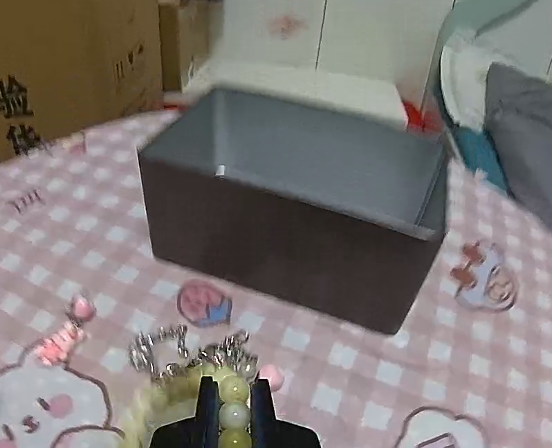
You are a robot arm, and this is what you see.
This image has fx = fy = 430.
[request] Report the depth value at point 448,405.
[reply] 17.8 cm
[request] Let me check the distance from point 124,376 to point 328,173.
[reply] 17.0 cm
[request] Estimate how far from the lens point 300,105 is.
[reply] 24.6 cm
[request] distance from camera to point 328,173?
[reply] 26.8 cm
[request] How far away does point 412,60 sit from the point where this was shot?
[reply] 130.3 cm
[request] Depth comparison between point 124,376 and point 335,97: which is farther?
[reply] point 335,97
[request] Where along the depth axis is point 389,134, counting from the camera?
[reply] 23.8 cm
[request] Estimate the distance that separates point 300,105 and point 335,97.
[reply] 100.9 cm
